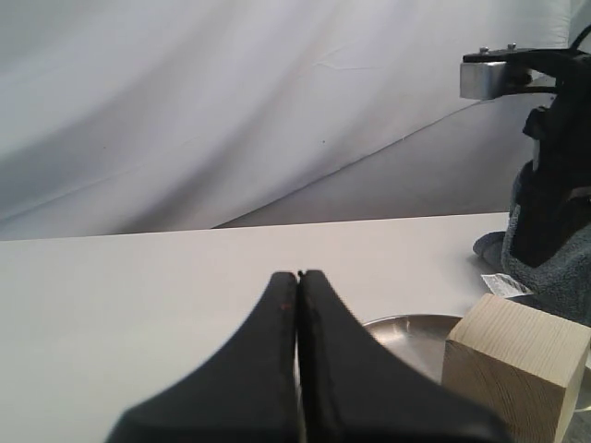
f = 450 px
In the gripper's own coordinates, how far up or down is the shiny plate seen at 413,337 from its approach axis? 6.2 inches down
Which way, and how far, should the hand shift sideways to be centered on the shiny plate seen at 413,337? 3.7 inches to the right
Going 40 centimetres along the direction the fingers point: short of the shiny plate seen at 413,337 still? no
